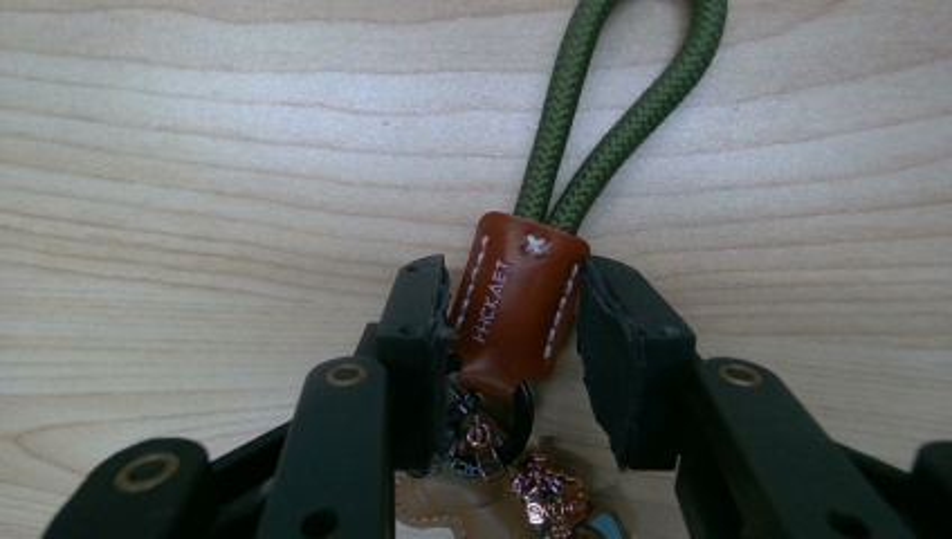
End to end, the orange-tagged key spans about 3.2 centimetres.
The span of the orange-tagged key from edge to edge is 2.1 centimetres.
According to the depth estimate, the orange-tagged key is 8.8 centimetres from the camera.
